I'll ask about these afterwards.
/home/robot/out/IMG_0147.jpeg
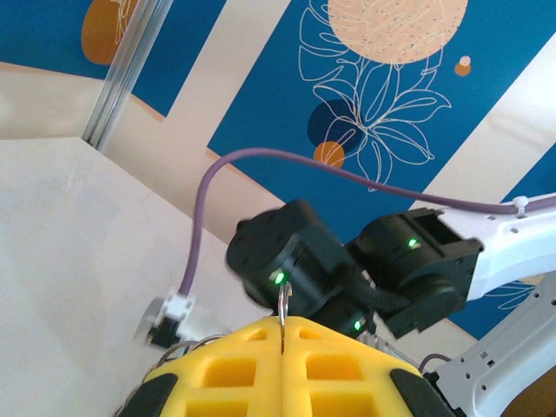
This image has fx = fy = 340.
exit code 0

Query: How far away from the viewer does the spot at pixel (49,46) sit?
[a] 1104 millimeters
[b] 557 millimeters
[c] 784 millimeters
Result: b
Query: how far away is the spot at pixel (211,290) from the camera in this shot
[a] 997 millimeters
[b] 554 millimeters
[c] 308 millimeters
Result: b
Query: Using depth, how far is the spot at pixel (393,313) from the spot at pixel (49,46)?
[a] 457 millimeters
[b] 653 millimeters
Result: b
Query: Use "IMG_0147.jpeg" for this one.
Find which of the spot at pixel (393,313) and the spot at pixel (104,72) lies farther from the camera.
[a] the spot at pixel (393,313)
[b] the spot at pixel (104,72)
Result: b
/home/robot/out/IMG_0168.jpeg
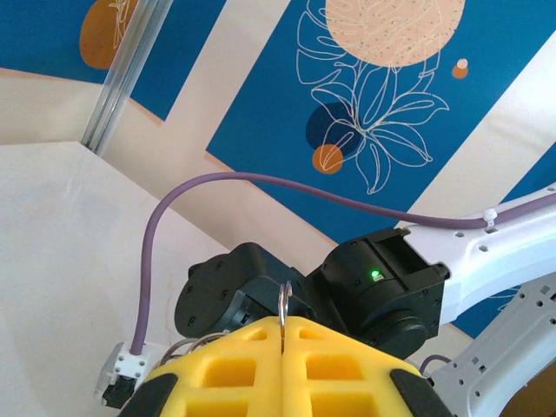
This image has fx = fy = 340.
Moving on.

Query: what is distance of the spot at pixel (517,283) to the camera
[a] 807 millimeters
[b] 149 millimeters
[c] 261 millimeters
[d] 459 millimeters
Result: c
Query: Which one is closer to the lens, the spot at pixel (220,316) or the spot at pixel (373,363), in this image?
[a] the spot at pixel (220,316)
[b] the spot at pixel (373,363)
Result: b
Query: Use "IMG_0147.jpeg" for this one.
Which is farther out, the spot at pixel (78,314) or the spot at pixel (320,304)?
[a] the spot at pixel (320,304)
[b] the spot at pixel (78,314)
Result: b
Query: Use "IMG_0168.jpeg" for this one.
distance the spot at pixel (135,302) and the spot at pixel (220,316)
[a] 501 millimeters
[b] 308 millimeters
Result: b
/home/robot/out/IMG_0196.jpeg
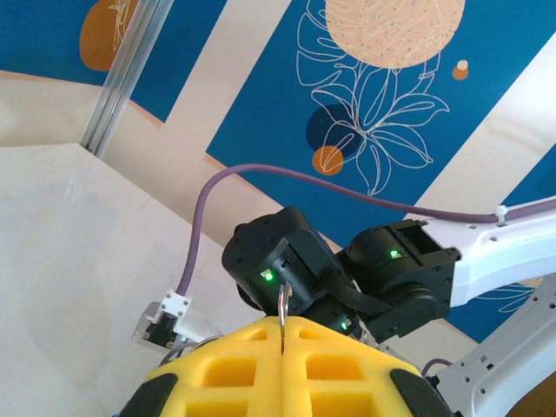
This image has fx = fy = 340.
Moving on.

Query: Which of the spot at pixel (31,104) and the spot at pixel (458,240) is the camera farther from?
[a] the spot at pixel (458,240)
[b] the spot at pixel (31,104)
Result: b
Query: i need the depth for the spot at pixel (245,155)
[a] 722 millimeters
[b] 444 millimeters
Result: a
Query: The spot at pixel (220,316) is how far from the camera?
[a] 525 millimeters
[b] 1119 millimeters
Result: a
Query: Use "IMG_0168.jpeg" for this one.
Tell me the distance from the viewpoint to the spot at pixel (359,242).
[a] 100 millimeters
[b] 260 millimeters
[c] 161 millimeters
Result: b
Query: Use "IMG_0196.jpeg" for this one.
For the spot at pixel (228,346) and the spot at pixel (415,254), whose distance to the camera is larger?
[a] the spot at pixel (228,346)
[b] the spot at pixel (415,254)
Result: b
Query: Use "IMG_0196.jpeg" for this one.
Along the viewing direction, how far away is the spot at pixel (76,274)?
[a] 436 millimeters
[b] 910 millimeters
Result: a
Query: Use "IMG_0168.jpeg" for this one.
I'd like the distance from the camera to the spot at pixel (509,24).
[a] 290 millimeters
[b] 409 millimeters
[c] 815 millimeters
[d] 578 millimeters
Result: d
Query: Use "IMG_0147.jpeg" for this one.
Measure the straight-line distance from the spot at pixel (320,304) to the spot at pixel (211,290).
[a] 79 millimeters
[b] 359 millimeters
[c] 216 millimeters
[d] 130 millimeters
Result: b
